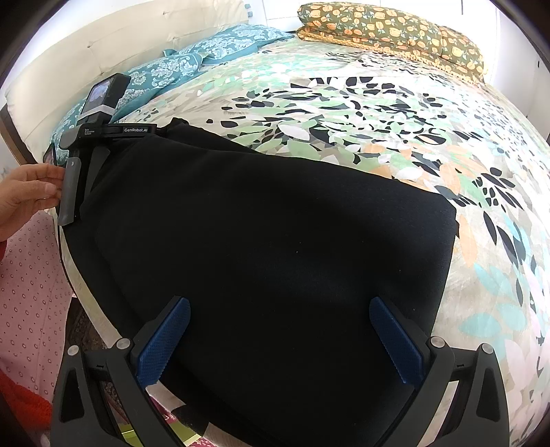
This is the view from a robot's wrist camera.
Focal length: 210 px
What distance is the surface at (114,284) from the camera at? Answer in meters. A rough figure will do.
It's roughly 0.12 metres from the lens.
Camera-to-surface at (392,128) range? Answer in meters. A rough figure will do.
About 0.24 metres.
Let me check the distance from the black pants at (275,223) to the surface at (212,327). Answer in meters. A rough figure will do.
0.07 metres
Judging by depth only, is the surface at (202,89) nearer to the viewer than the black pants at (275,223)?
Nope.
What's the depth of the surface at (264,305) in this frame? Answer in meters. A rough figure will do.
The surface at (264,305) sits about 0.11 metres away.
Tell me the distance between the camera and the surface at (162,330). Answer in meters. A rough figure will do.
Somewhere near 0.08 metres.
